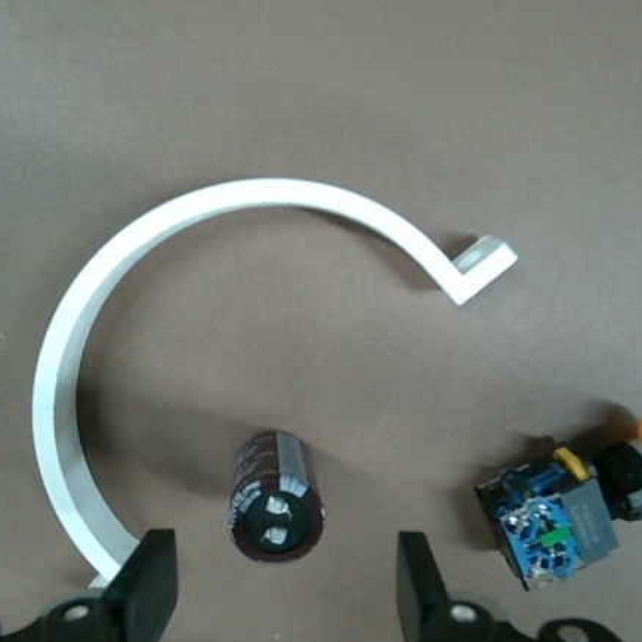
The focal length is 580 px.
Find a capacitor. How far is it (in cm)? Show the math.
Position in the image: (275, 517)
Edge pixels: (232, 496), (318, 496)
Apparent size = 318 - 232 = 86 px
Actual size: about 2.6 cm
Depth = focal length * actual size / apparent size = 580 * 2.6 / 86 = 17.5 cm
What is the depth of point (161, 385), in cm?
20.7
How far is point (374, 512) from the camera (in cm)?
22.7
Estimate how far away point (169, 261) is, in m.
0.200
